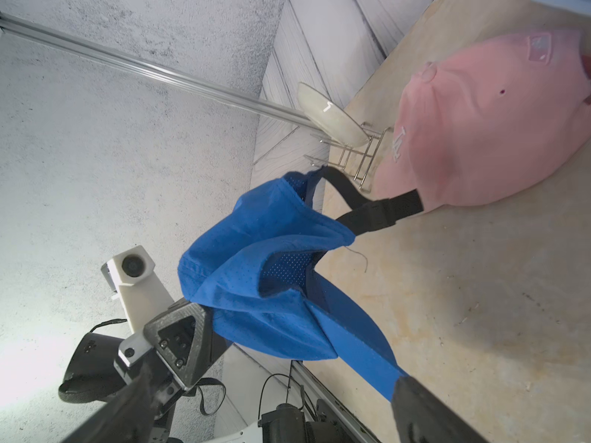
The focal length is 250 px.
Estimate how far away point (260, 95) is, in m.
0.748
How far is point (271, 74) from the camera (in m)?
0.669
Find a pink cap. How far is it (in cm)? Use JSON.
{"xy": [502, 109], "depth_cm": 21.9}
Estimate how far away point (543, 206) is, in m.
0.234
